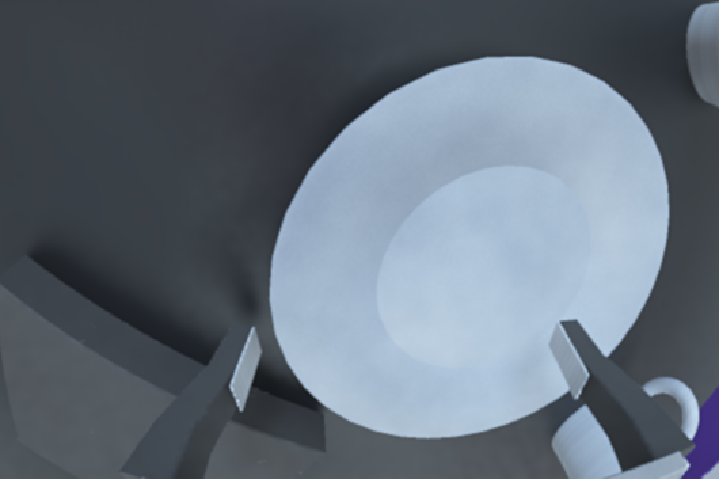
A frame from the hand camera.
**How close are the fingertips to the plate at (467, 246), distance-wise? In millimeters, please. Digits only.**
39

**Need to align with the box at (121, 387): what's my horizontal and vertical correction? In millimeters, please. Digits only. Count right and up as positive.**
-112, -13

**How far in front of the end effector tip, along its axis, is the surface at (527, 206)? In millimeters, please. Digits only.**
21

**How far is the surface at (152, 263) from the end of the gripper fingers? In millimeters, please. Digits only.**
97

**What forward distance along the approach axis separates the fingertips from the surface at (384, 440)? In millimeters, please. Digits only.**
13

